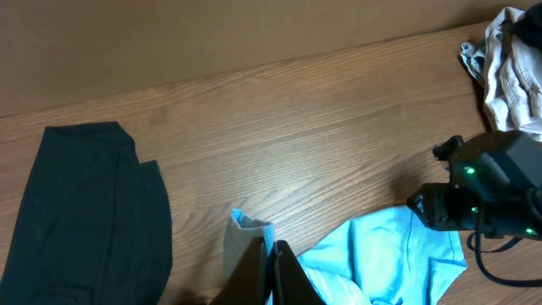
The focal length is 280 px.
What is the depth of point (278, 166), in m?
0.50
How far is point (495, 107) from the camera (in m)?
0.55
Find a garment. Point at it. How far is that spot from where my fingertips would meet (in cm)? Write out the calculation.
Where the fingertips would meet: pixel (269, 250), depth ≈ 9.5 cm
Garment: pixel (89, 258), depth ≈ 41.2 cm
Forward = object depth − fingertip depth = 41.2 − 9.5 = 31.7 cm
Right of the fingertips ≈ -27.5 cm
Down from the fingertips ≈ 12.6 cm
Straight-line distance = √(forward² + right² + down²) = √(31.7² + (-27.5)² + 12.6²) = 43.8 cm
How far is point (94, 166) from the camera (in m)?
0.46
